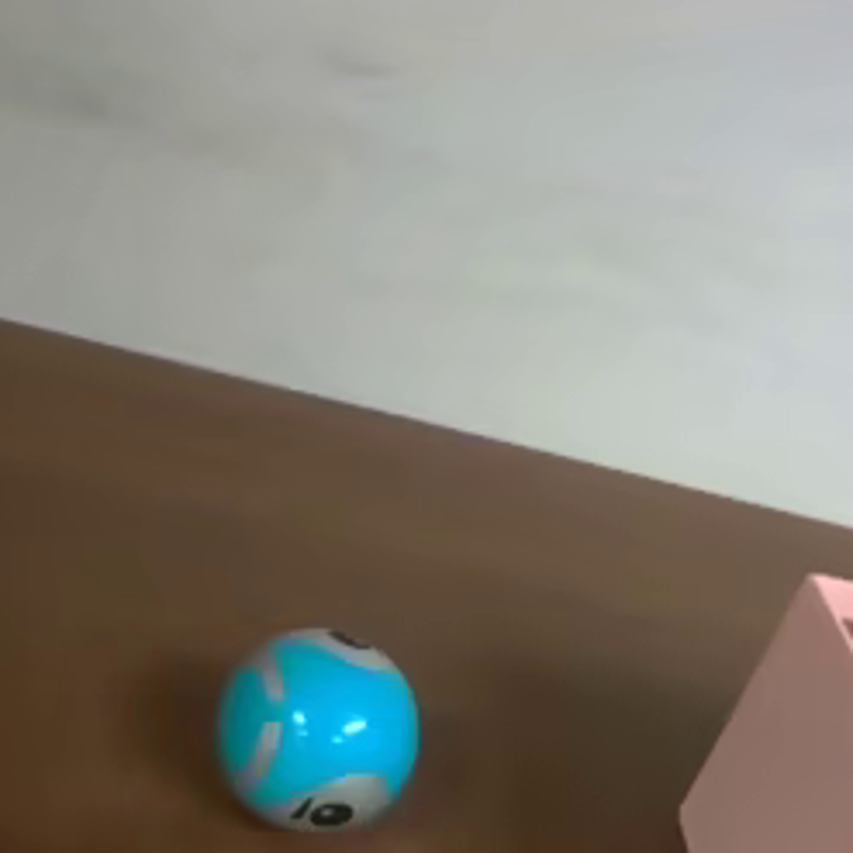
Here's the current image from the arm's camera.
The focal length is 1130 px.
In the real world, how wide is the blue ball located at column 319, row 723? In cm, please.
Approximately 5.7 cm.

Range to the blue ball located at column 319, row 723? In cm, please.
Approximately 31.1 cm.

